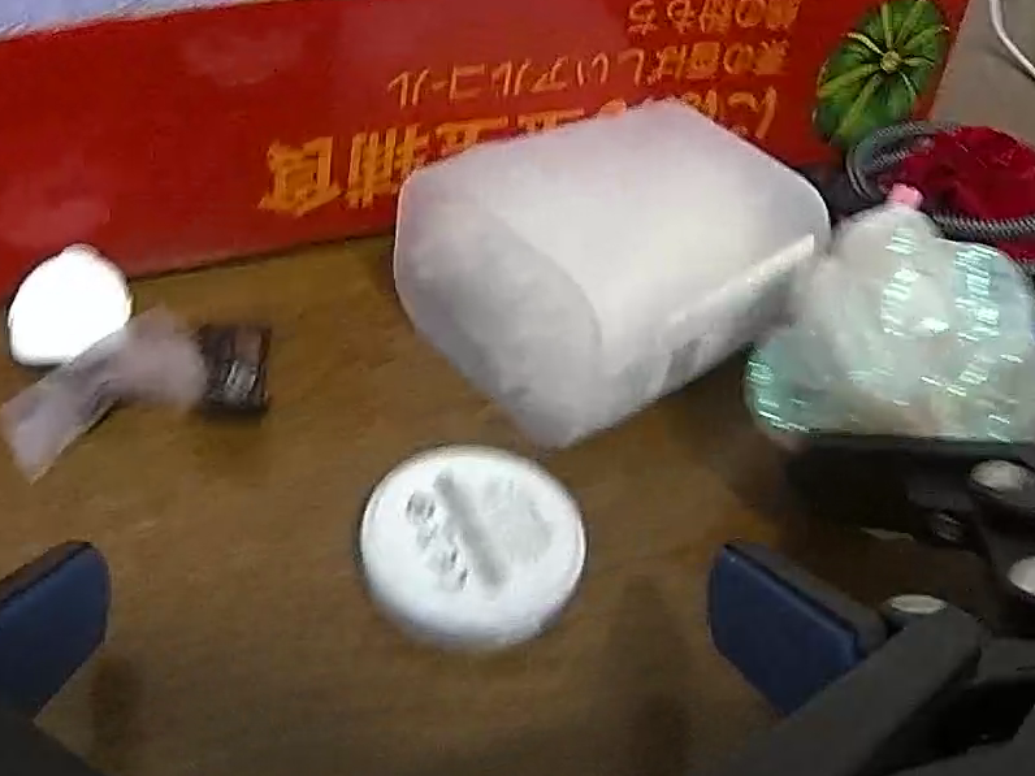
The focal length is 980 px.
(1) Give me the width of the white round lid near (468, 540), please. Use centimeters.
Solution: approximately 4.1 cm
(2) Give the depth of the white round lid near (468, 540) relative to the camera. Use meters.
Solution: approximately 0.171 m
